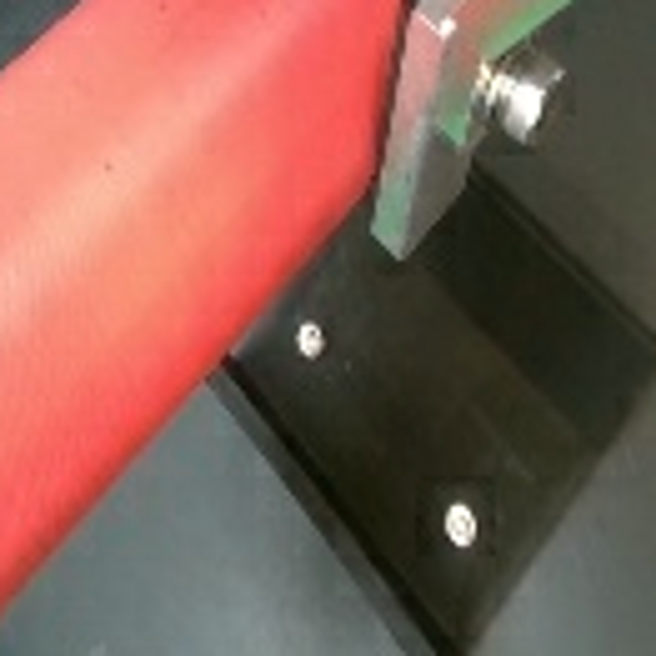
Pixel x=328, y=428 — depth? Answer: ~30.6cm.
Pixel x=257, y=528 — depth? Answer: ~31.2cm.
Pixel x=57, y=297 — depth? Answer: ~10.9cm.
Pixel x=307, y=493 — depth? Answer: ~25.2cm.
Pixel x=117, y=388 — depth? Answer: ~11.6cm.
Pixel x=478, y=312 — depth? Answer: ~29.9cm.
